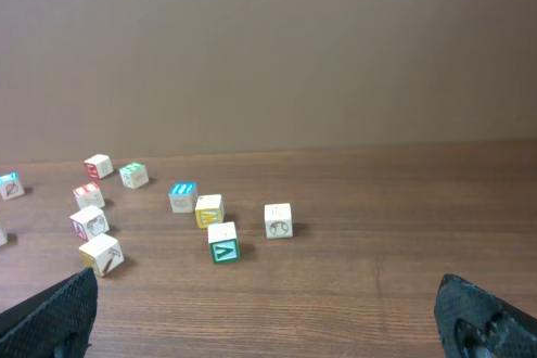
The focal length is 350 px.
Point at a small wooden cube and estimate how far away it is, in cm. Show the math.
Pixel: (100, 251)
Edges: (84, 265), (118, 245)
Apparent size = sqrt((118 - 84)^2 + (265 - 245)^2) = 39 px
Real size: about 4.1 cm
Depth = focal length * real size / apparent size = 350 * 4.1 / 39 = 36.8 cm
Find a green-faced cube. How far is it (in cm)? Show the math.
Pixel: (222, 242)
Edges: (219, 224), (226, 261)
Apparent size = sqrt((226 - 219)^2 + (261 - 224)^2) = 38 px
Real size: about 4.0 cm
Depth = focal length * real size / apparent size = 350 * 4.0 / 38 = 36.8 cm
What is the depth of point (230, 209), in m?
0.469
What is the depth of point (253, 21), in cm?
54.1
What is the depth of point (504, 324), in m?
0.069
